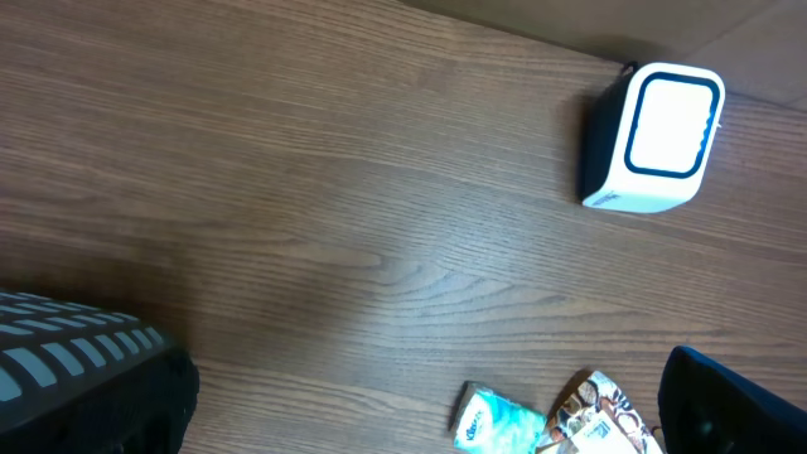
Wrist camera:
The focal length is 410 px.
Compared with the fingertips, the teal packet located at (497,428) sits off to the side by 3.2 in right.
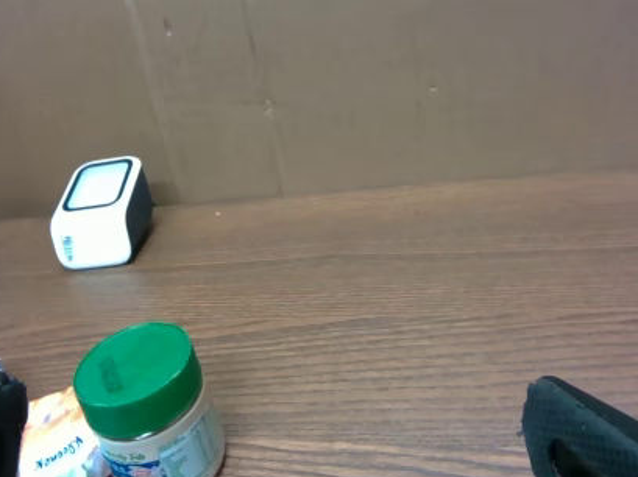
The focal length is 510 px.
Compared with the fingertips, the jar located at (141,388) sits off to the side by 2.9 in left.
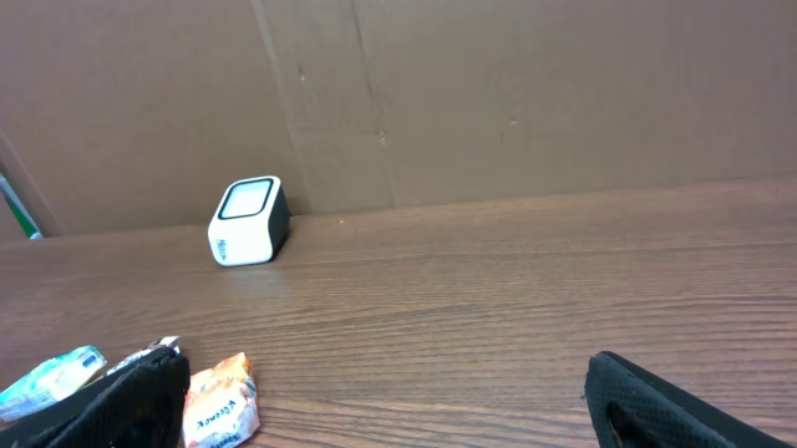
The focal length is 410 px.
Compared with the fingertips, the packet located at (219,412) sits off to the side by 5.1 in left.
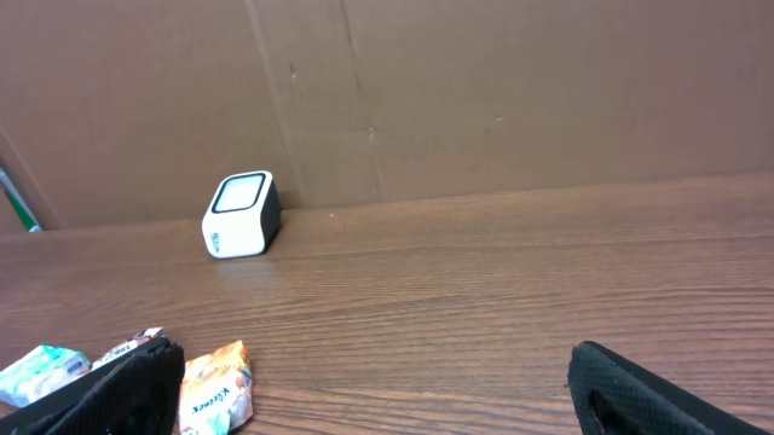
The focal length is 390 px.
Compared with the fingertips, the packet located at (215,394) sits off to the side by 5.1 in left.
